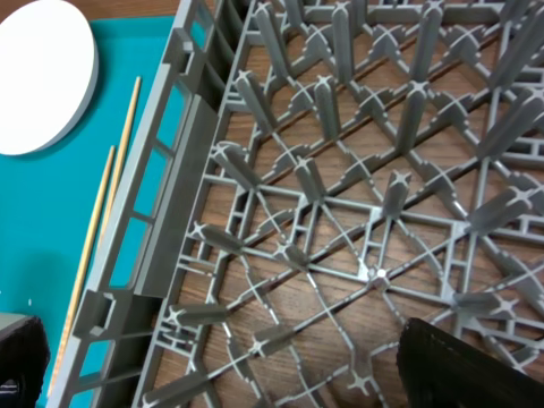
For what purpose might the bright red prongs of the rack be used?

The prongs of the rack are grey, not bright red.

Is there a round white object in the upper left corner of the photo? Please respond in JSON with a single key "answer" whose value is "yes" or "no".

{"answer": "yes"}

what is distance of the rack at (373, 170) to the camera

0.27 m.

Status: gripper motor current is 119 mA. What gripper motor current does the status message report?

The reported gripper motor current is 119 mA.

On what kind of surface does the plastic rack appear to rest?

A brown wood-grain surface

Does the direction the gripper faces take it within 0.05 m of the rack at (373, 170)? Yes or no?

No.

